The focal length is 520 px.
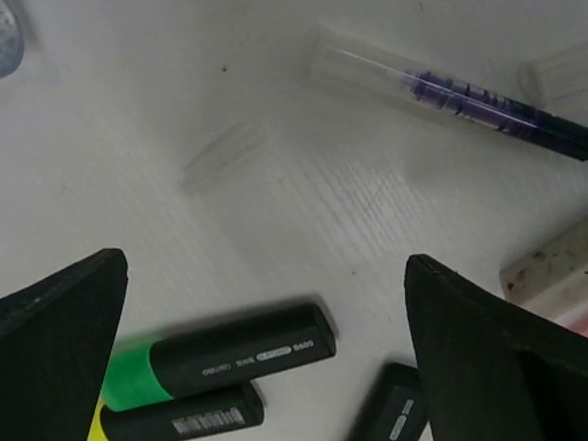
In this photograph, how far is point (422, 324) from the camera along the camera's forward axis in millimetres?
134

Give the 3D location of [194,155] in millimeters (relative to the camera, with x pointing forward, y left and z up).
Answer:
(176, 34, 22)

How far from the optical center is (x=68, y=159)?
0.607 feet

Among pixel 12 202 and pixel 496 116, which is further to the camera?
pixel 12 202

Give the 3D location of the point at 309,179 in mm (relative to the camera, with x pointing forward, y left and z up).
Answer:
(174, -5, 14)

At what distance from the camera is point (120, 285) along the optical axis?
148mm

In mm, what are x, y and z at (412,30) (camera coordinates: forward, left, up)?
(145, -33, 53)

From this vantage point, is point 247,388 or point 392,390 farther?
point 247,388

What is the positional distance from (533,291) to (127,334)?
0.532 feet

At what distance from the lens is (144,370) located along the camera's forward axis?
215 millimetres

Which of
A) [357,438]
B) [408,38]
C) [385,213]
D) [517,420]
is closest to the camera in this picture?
[517,420]

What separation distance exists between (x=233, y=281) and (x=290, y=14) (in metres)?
0.101

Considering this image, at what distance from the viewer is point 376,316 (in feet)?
0.655

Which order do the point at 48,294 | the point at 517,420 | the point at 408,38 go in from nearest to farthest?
the point at 517,420, the point at 48,294, the point at 408,38

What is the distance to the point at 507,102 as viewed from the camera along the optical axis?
14.8 cm

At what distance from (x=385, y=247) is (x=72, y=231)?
0.120 metres

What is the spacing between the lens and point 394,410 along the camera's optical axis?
0.206 m

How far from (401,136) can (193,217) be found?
7.9cm

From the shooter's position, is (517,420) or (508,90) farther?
(508,90)

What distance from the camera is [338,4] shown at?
5.69 inches

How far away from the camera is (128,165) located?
183 millimetres

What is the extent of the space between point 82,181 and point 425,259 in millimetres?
126
